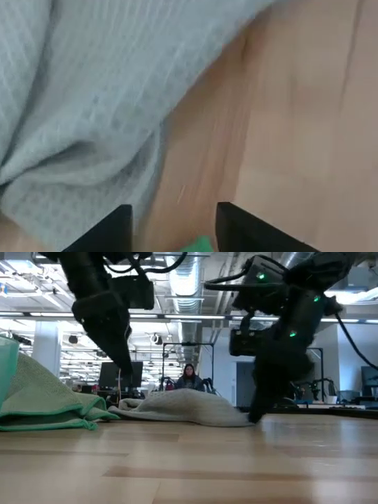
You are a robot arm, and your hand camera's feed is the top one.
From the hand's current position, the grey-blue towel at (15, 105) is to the left.
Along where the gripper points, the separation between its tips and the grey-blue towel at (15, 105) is 9.1 cm.
